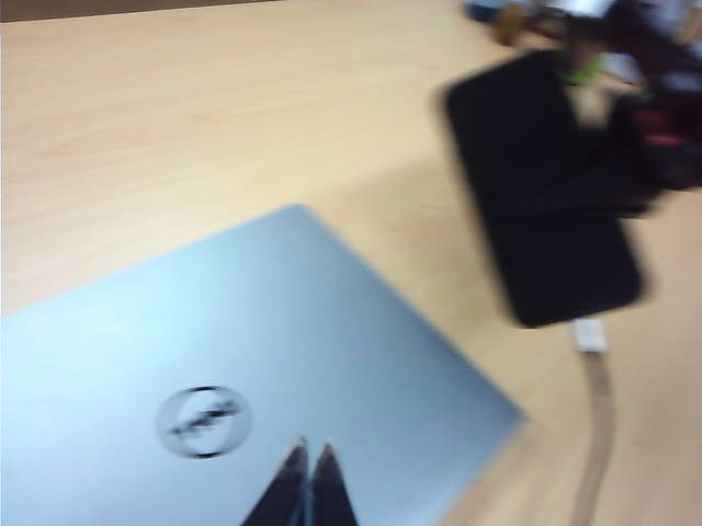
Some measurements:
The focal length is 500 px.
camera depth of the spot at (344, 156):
49.5 centimetres
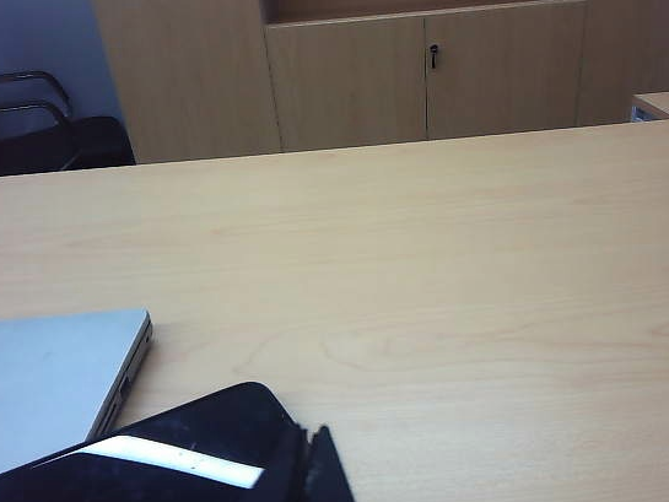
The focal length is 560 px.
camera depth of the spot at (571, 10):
172.2 centimetres
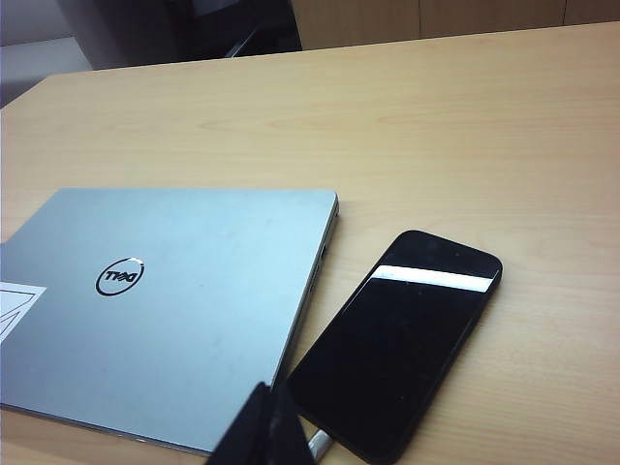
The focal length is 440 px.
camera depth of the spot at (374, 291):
31.2 centimetres
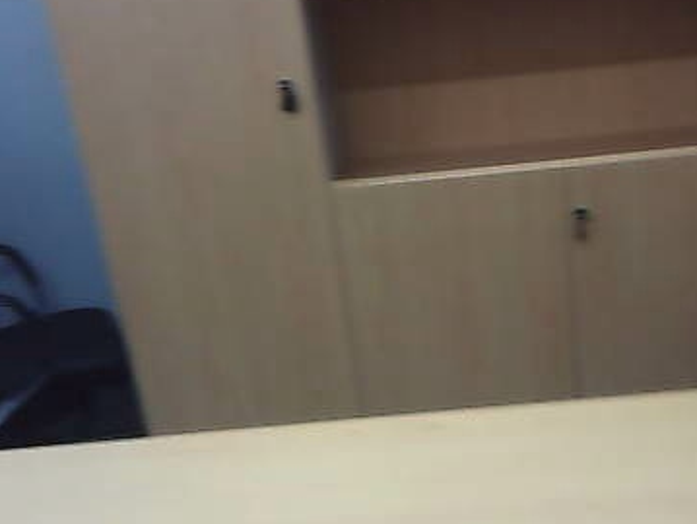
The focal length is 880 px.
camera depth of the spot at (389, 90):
230.6 centimetres
